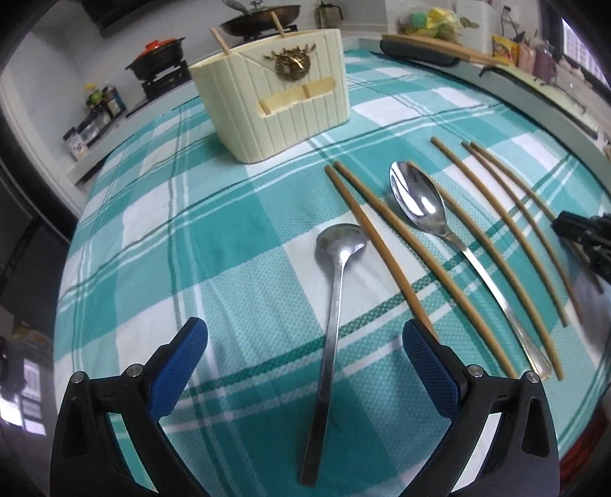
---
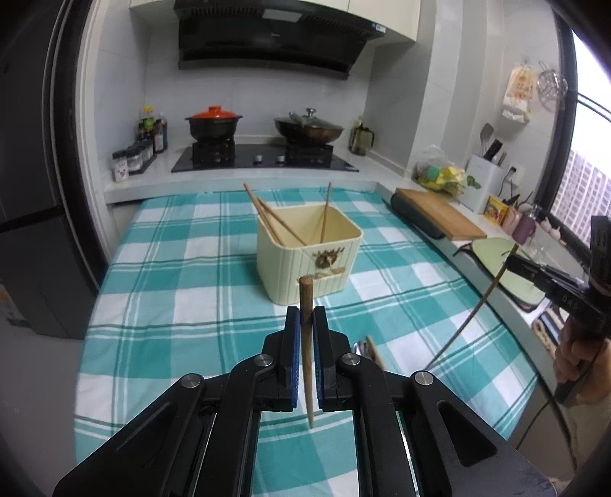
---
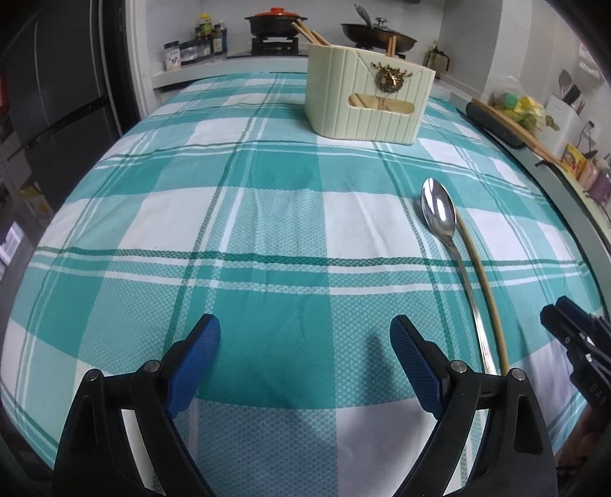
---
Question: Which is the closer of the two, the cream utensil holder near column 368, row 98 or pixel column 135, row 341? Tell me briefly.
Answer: I'd say pixel column 135, row 341.

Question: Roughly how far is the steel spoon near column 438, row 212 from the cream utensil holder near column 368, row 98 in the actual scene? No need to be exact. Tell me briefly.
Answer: Around 17cm.

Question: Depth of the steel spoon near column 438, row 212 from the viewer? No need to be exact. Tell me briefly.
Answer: Around 18cm.

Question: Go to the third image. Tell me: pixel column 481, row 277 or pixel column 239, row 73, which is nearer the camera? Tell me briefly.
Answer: It looks like pixel column 481, row 277 is nearer.

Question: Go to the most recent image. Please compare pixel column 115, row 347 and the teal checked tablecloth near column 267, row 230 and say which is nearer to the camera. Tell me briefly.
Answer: Should be pixel column 115, row 347.

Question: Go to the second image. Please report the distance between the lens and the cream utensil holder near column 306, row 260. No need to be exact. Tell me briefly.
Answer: 35cm.

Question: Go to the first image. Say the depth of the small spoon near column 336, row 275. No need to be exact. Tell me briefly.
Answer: It's 15cm away.

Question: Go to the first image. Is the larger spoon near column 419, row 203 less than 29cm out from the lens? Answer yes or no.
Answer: yes

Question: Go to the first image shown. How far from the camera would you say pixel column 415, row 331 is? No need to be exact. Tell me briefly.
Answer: About 10cm.

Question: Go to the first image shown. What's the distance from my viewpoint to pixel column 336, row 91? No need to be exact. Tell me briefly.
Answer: 22cm, roughly.

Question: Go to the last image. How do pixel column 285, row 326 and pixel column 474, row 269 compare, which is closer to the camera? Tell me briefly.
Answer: Looks like pixel column 285, row 326.

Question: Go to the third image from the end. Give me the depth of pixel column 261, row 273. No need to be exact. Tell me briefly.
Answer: 16cm.

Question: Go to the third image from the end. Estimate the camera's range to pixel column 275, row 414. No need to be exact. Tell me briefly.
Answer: Estimated at 11cm.

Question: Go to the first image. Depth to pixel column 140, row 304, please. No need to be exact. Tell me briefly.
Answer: Around 17cm.

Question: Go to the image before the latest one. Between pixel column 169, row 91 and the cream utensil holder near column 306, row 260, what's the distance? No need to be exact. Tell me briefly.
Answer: Around 118cm, point to point.

